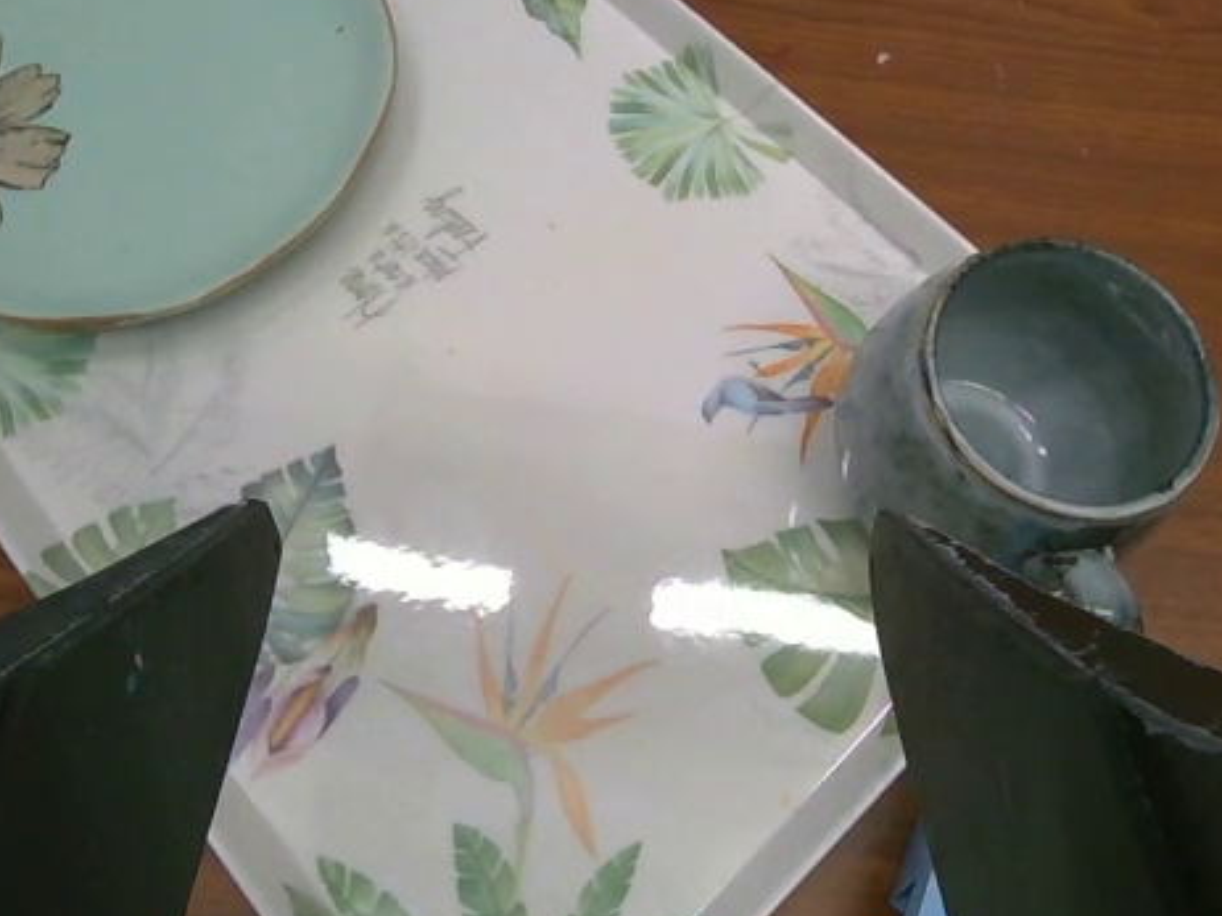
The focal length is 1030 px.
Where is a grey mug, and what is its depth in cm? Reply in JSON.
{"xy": [1046, 399], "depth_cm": 33.6}
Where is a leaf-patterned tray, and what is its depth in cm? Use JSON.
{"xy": [587, 389], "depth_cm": 35.3}
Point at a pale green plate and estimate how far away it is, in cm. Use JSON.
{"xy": [138, 96], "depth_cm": 39.1}
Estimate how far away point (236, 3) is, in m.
0.407
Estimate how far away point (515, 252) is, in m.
0.374
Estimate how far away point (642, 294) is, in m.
0.368
